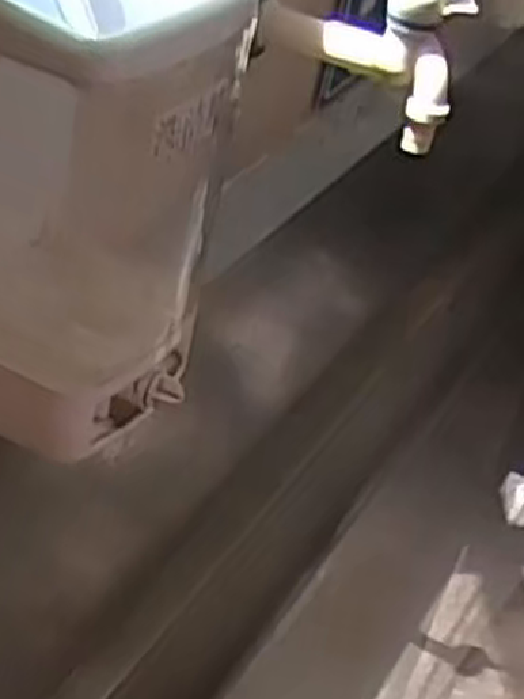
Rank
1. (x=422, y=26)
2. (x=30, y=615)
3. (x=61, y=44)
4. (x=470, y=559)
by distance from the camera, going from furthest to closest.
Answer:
(x=470, y=559) → (x=30, y=615) → (x=422, y=26) → (x=61, y=44)

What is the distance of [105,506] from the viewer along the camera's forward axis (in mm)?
1035

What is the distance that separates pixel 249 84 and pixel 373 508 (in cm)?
61.8

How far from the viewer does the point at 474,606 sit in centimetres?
106.0

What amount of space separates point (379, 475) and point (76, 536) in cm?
37.2

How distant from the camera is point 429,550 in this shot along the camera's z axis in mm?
1218

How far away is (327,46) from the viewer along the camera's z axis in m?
0.654

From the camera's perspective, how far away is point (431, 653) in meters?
1.003

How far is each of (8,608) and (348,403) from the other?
0.418m

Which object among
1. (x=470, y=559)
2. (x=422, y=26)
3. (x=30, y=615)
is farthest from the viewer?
(x=470, y=559)

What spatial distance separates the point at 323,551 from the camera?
1156 mm

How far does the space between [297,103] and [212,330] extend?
1.904 ft

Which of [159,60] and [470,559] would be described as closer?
[159,60]

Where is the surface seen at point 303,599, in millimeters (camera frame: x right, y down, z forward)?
(44, 266, 1121)

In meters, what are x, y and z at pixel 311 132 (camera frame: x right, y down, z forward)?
(0.032, -0.150, 0.787)

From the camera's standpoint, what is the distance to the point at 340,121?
2.727 ft

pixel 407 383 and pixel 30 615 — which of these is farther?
pixel 407 383

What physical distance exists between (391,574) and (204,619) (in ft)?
0.754

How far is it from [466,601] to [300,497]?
204mm

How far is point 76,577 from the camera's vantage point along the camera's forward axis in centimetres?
101.2

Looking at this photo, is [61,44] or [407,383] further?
[407,383]

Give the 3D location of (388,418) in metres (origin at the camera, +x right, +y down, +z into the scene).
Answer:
(0.136, 0.079, 1.188)

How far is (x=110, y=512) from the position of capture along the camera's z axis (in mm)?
1040
